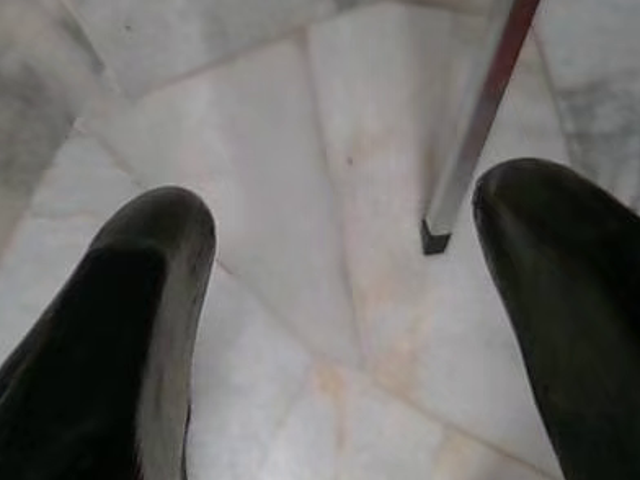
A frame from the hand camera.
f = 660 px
Operator: Which is closer: the spot at <438, 177>, the spot at <526, 263>?
Robot: Between the spot at <438, 177> and the spot at <526, 263>, the one more in the foreground is the spot at <526, 263>.
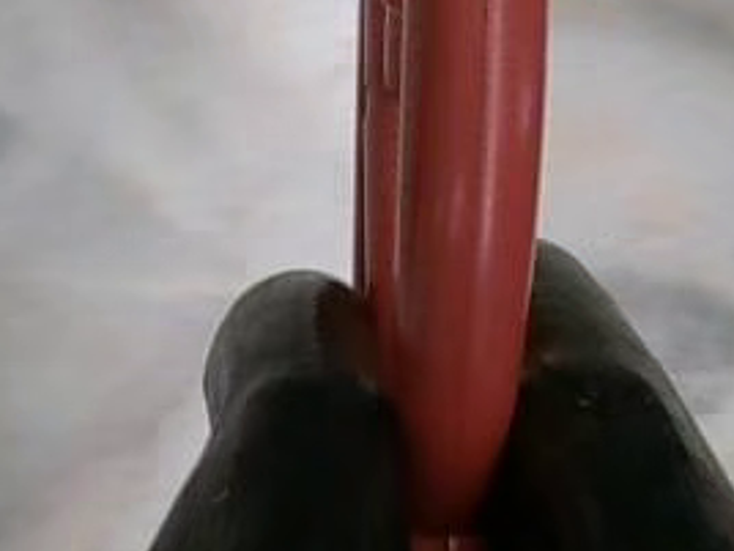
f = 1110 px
Operator: Which is closer: the spot at <699, 486>, the spot at <135, 113>?
Robot: Between the spot at <699, 486> and the spot at <135, 113>, the one more in the foreground is the spot at <699, 486>.
